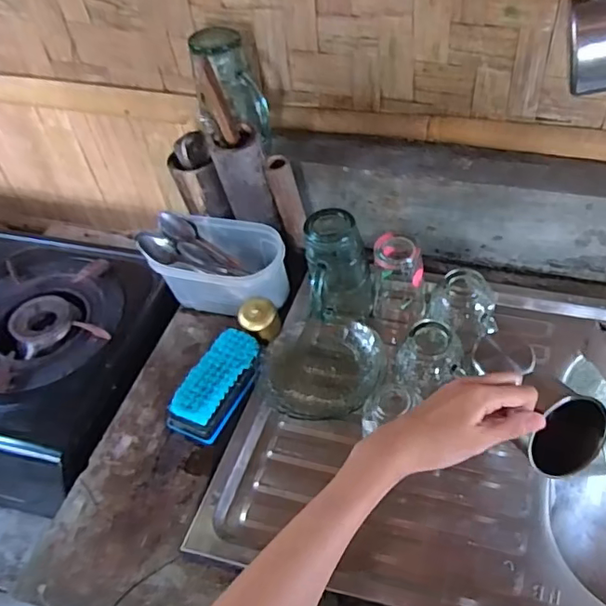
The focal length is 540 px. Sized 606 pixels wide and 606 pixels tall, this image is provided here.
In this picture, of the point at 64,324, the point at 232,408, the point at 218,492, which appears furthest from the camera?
the point at 64,324

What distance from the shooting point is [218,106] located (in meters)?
0.629

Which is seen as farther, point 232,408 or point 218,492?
point 232,408

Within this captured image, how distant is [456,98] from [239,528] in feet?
1.776

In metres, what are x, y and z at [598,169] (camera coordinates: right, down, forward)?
(0.348, -0.154, 0.602)

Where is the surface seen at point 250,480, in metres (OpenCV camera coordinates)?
(-0.051, 0.189, 0.557)

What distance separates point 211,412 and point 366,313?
22.1 centimetres

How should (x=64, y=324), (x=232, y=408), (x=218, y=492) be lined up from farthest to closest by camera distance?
(x=64, y=324)
(x=232, y=408)
(x=218, y=492)

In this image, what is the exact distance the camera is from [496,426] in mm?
360

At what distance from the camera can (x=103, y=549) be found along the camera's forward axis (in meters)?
0.548

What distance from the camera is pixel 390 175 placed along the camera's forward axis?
653mm

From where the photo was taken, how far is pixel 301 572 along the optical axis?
0.349 m

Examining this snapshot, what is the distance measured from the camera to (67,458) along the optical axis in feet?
2.111

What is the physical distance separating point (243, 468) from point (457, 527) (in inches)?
10.56

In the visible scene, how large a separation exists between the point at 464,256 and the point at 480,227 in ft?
0.182

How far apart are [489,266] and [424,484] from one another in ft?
0.974

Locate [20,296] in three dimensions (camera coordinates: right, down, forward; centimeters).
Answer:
(-38.0, 0.1, 82.2)

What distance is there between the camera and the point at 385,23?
2.069 feet

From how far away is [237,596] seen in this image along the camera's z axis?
0.345 metres

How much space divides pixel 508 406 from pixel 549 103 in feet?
1.341

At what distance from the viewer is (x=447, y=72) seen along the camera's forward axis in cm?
63.7

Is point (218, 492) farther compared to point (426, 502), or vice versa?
point (426, 502)
